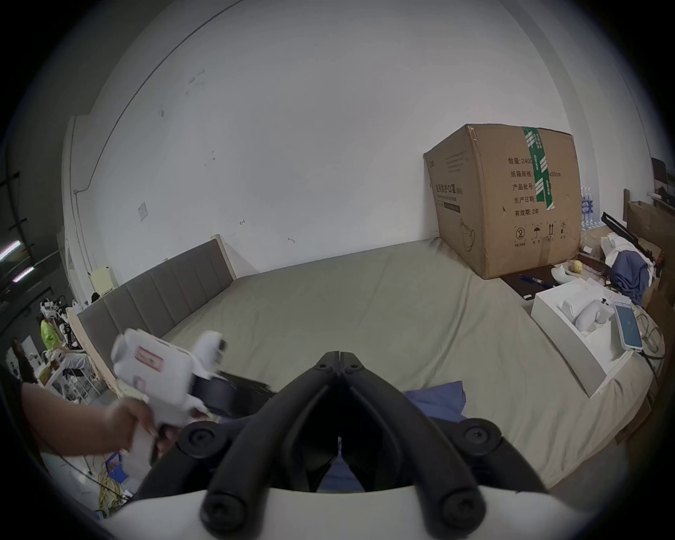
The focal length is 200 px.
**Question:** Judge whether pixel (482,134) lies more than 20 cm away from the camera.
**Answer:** Yep.

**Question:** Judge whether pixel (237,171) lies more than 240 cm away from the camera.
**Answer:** Nope.

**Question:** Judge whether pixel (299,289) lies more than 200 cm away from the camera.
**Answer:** Nope.

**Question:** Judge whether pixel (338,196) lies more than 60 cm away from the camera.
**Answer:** Yep.

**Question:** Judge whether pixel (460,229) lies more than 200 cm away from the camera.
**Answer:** Nope.

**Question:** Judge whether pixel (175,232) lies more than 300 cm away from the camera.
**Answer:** Nope.

